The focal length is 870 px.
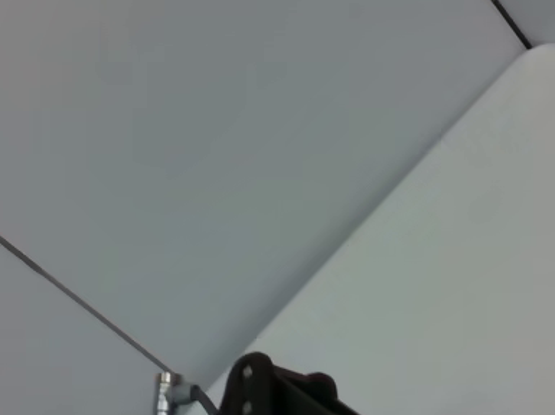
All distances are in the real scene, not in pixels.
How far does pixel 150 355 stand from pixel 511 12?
0.404 meters

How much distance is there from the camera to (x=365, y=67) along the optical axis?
0.703 metres

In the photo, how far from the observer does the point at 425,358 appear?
55.1 cm

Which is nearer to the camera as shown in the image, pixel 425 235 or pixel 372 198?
pixel 425 235

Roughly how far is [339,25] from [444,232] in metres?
0.185

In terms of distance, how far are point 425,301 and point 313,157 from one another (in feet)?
0.565

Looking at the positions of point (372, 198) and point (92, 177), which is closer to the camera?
point (92, 177)

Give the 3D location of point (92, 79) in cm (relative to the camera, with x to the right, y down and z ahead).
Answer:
(-13.3, -9.2, 62.9)

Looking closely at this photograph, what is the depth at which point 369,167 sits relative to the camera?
0.728 meters

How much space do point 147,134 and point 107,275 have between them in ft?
0.373

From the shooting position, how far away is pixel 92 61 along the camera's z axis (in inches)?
24.64

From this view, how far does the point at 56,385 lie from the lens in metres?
0.675

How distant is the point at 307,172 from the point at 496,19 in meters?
0.204

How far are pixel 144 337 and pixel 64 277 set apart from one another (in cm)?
8.3

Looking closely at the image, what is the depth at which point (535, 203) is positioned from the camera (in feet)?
1.903

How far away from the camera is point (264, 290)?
2.365 ft

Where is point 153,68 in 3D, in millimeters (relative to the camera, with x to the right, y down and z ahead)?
(-91, -102, 643)

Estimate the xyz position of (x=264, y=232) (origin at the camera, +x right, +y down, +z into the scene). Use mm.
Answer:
(-11, 21, 708)

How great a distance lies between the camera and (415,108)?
0.728m

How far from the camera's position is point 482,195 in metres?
0.630
